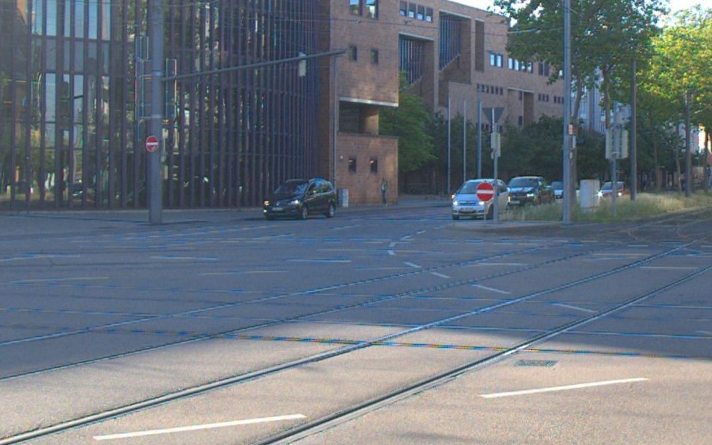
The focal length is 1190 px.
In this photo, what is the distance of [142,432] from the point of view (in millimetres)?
7945

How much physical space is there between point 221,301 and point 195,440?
8.78 metres

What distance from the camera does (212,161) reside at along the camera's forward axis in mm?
58383

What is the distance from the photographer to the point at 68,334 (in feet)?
43.6

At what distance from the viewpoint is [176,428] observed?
8.05 metres

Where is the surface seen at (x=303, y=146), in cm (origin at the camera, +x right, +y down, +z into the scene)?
(-291, -403, 6627)

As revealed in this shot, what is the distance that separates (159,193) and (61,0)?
35.5 ft

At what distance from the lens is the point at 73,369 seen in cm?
1072

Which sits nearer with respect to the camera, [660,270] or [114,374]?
[114,374]

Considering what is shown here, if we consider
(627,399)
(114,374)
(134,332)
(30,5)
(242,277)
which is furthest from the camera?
(30,5)

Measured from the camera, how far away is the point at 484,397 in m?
8.89

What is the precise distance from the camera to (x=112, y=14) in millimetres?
54389

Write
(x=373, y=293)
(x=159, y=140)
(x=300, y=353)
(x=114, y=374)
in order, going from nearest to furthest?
(x=114, y=374) < (x=300, y=353) < (x=373, y=293) < (x=159, y=140)

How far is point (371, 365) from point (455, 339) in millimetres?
1881

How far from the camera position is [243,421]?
27.1 ft

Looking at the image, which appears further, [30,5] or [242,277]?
[30,5]

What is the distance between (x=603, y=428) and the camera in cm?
771

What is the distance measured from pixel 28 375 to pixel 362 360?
2.86 metres

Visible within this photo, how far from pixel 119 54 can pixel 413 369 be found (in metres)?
46.6

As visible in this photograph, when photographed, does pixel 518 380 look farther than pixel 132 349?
No

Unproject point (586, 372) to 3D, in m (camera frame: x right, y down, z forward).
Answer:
(1.94, 1.21, 9.95)

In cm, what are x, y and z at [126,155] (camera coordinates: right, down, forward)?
(-1042, -292, 5499)

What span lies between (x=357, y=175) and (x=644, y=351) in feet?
207
